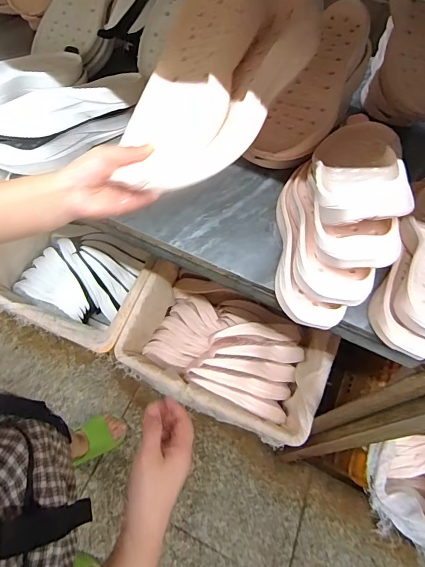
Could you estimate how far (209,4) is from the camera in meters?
0.365

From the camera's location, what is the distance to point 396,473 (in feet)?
3.219

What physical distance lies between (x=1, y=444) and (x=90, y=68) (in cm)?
61.7

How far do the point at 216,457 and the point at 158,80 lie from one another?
118.4 cm

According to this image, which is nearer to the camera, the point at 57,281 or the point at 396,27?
the point at 396,27

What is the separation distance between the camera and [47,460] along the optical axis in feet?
1.749

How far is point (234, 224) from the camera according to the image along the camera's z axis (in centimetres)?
53.0

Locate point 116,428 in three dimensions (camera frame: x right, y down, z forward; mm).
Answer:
(-306, 438, 1217)

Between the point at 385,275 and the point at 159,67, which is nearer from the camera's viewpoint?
the point at 159,67

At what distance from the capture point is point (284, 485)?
126.9 centimetres

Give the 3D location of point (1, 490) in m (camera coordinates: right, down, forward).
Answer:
(-0.239, 0.227, 0.439)

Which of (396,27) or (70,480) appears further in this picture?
(70,480)

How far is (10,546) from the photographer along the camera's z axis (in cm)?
41.8

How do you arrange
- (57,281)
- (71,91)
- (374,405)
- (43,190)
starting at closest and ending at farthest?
1. (43,190)
2. (71,91)
3. (374,405)
4. (57,281)

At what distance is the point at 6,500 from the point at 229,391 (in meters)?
0.596

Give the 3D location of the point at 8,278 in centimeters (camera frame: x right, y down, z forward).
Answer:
(-63.5, -2.3, 111.1)

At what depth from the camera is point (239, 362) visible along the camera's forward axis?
978 mm

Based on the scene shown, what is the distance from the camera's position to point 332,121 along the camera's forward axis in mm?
500

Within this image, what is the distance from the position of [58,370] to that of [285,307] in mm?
1113

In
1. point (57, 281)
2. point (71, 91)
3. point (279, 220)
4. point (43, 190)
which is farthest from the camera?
point (57, 281)

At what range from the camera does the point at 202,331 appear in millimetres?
1131

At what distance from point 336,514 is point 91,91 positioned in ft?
4.485

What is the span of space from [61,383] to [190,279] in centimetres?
59.6
